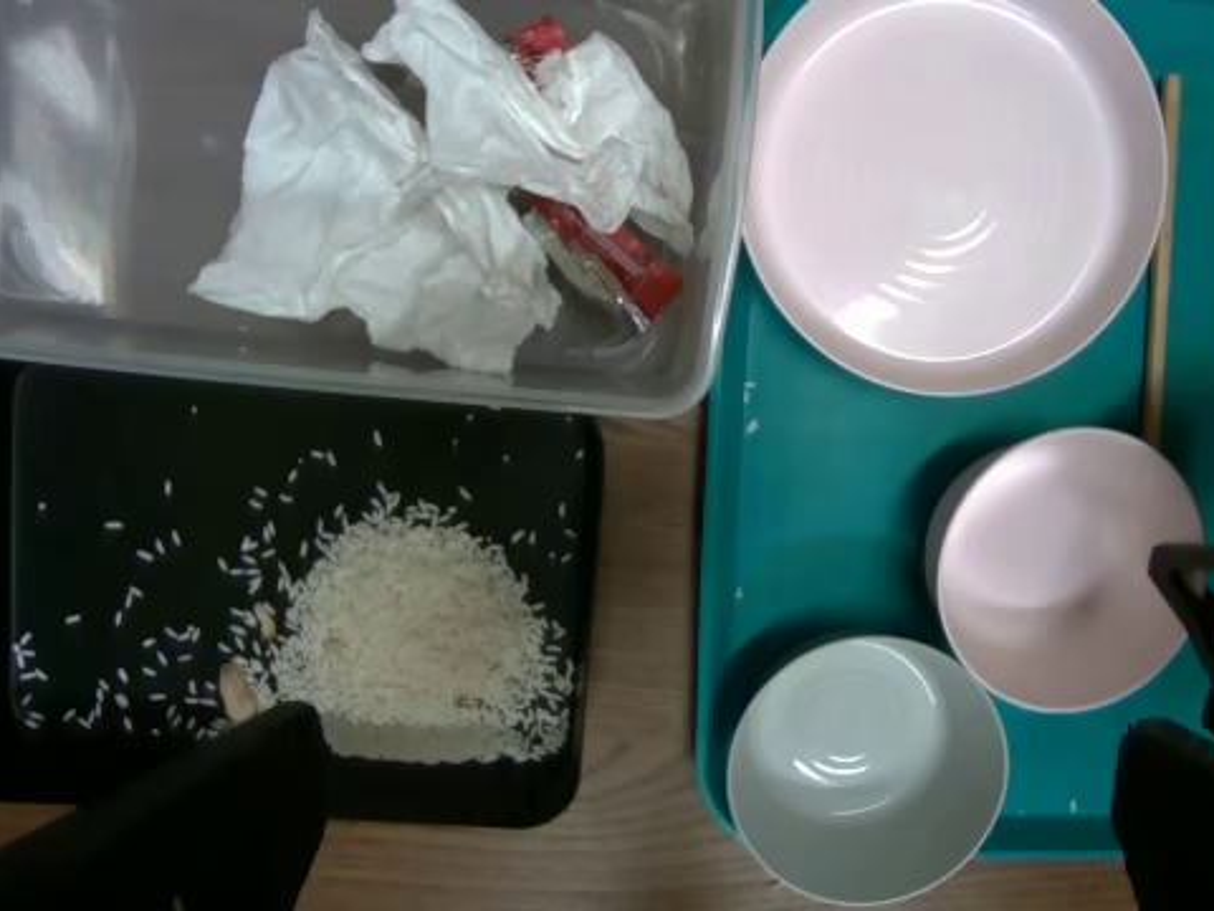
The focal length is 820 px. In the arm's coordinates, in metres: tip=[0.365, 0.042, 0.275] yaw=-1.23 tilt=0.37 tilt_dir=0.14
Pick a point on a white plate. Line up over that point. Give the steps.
White plate: at (957, 191)
Where the gripper would land: (676, 476)
Error right in the image ≈ 0.123 m
Error up in the image ≈ 0.127 m
Image right, in the arm's axes = (cos(yaw), sin(yaw)) = (cos(-1.23), sin(-1.23)) = (0.334, -0.942)
Image up, in the arm's axes = (-sin(yaw), cos(yaw)) = (0.942, 0.334)
Move = error right × image right + error up × image up = 0.123 × (0.334, -0.942) + 0.127 × (0.942, 0.334) = (0.161, -0.073) m
Target = tip + move = (0.365, 0.042) + (0.161, -0.073) = (0.526, -0.031) m
Distance to move = √(0.161² + (-0.073)²) = 0.177 m
Lined up before moving (within 0.02 m)? 0.177 ≥ 0.02, so no
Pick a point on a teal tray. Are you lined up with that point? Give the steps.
Teal tray: at (838, 454)
Where the gripper would land: (676, 476)
Error right in the image ≈ 0.074 m
Error up in the image ≈ 0.011 m
Image right, in the arm's axes = (cos(yaw), sin(yaw)) = (cos(-1.23), sin(-1.23)) = (0.334, -0.942)
Image up, in the arm's axes = (-sin(yaw), cos(yaw)) = (0.942, 0.334)
Move = error right × image right + error up × image up = 0.074 × (0.334, -0.942) + 0.011 × (0.942, 0.334) = (0.035, -0.066) m
Target = tip + move = (0.365, 0.042) + (0.035, -0.066) = (0.400, -0.024) m
Distance to move = √(0.035² + (-0.066)²) = 0.075 m
Lined up (within 0.02 m)? 0.075 ≥ 0.02, so no
